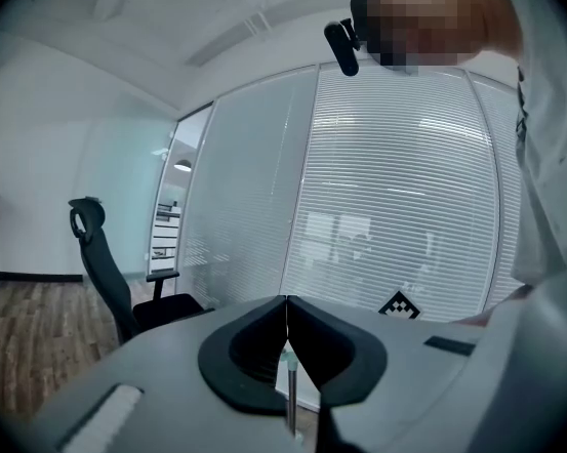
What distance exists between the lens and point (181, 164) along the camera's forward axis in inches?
83.34

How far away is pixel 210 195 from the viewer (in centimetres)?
119.2

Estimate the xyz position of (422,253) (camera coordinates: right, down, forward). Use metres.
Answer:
(0.639, 0.129, 0.566)

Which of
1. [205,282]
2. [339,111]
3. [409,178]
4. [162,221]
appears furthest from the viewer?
[162,221]

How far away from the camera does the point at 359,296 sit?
676 millimetres

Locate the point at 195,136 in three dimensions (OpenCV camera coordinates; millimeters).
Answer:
(-1333, -1352, 1941)

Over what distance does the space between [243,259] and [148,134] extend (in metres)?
2.229

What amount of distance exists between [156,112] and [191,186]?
152.5 centimetres

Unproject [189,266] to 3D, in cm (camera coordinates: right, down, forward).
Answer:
(-86.1, 37.6, 126.7)

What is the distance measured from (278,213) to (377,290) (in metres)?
0.663

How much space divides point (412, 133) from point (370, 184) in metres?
0.387

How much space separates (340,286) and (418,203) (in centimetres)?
55.1

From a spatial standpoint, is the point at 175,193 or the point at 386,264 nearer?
the point at 386,264

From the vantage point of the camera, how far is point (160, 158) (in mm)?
1769

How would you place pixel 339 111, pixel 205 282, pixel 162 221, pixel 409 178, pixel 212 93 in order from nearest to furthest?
pixel 409 178
pixel 339 111
pixel 205 282
pixel 212 93
pixel 162 221

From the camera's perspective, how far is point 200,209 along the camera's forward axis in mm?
1240

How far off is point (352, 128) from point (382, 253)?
69.0 centimetres

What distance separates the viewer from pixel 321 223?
79.0 cm

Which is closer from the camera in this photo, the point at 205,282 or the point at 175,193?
the point at 205,282

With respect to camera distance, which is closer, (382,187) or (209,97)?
(382,187)

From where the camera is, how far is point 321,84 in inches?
32.73

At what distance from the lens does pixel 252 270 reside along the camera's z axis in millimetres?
954

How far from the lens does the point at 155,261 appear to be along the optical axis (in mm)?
2111
